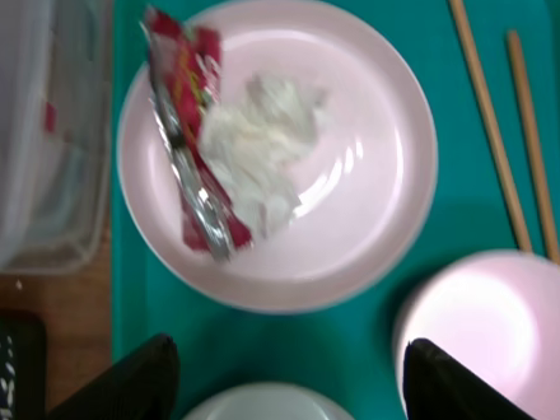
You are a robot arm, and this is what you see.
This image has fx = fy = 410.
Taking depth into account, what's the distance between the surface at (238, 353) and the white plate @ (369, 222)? 114 millimetres
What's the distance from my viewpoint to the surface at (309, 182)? 258 millimetres
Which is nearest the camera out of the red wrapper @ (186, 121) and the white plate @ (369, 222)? the red wrapper
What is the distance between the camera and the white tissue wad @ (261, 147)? 256 millimetres
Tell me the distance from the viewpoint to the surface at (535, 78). 271 millimetres
